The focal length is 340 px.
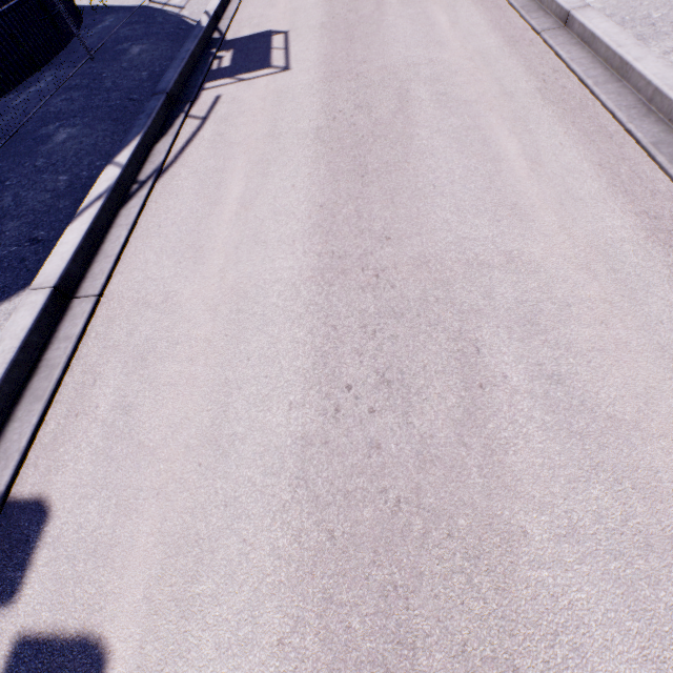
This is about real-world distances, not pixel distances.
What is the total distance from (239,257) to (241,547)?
9.93 feet

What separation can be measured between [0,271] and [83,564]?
15.0 ft

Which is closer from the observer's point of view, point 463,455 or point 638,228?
point 463,455

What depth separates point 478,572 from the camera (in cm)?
212

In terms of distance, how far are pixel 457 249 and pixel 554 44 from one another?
4.89 meters

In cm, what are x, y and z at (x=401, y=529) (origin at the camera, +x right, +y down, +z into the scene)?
(44, 132, 231)

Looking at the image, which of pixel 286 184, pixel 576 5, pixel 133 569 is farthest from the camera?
pixel 576 5

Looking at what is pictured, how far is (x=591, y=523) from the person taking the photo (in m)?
2.16

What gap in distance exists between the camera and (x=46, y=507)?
2797 millimetres

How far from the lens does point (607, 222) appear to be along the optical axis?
3.45m

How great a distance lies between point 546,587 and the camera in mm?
2031

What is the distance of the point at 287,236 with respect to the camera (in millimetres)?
4145

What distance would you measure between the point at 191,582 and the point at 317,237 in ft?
11.3

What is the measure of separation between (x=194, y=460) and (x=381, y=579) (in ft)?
5.57

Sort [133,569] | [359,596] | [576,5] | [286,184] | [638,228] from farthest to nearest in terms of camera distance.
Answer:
1. [576,5]
2. [286,184]
3. [638,228]
4. [133,569]
5. [359,596]

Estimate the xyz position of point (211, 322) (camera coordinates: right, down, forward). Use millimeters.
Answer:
(-1331, -152, 3594)

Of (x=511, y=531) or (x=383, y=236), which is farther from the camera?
(x=383, y=236)

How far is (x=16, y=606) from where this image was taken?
244 cm

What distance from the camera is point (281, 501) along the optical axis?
2531 millimetres

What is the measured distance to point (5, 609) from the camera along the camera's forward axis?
2.44 metres

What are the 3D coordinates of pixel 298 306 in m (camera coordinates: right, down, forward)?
(-0.40, -0.31, 3.52)

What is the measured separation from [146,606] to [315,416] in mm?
1713

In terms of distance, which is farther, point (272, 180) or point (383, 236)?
point (272, 180)
